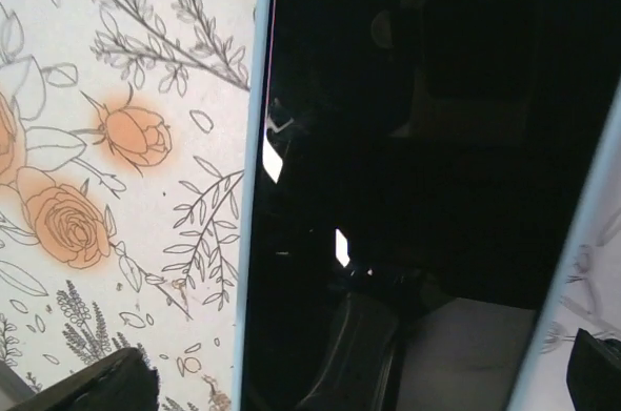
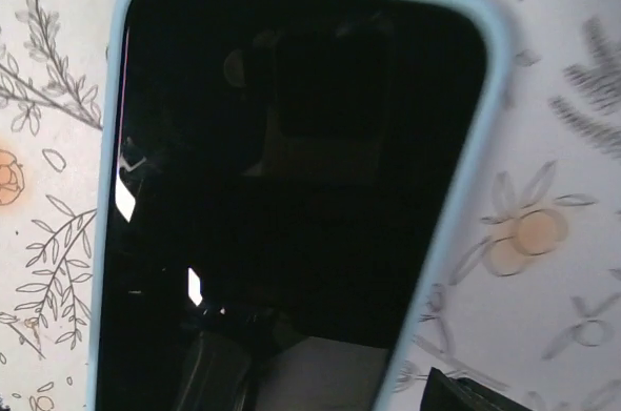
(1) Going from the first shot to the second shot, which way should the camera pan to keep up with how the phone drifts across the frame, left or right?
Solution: left
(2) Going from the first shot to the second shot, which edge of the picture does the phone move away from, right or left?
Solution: right
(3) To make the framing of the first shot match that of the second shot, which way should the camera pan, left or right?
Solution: right
